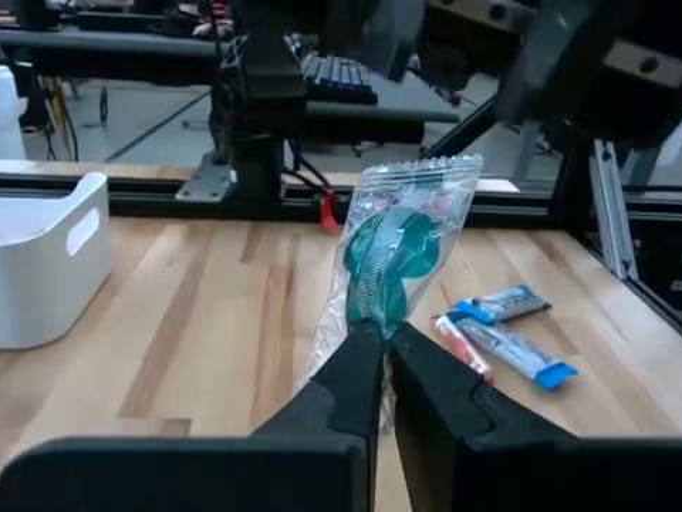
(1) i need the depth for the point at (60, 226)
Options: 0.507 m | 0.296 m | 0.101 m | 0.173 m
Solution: 0.296 m
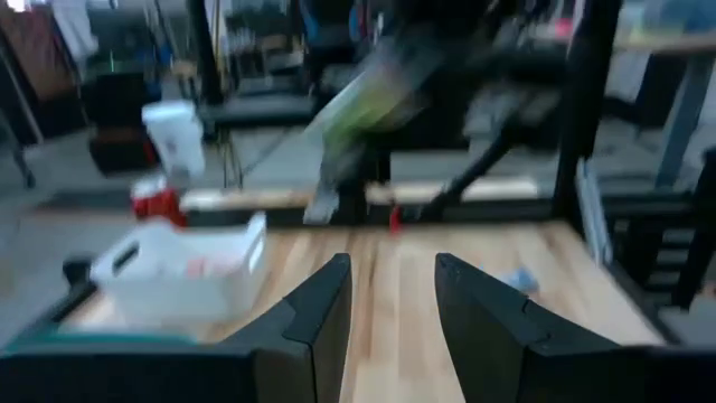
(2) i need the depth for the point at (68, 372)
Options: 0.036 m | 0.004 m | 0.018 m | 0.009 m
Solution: 0.036 m
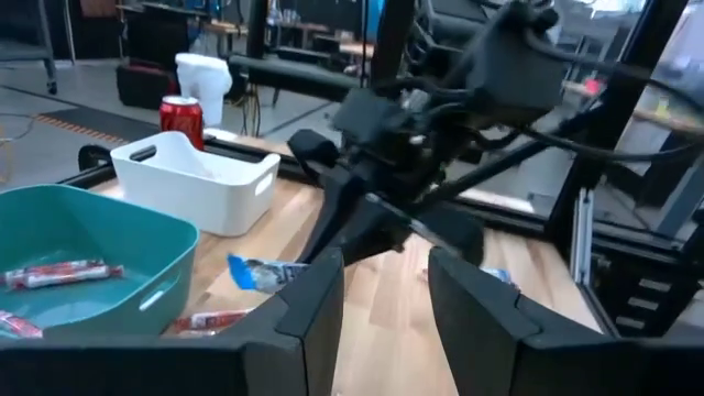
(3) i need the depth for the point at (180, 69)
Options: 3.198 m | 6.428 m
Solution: 3.198 m
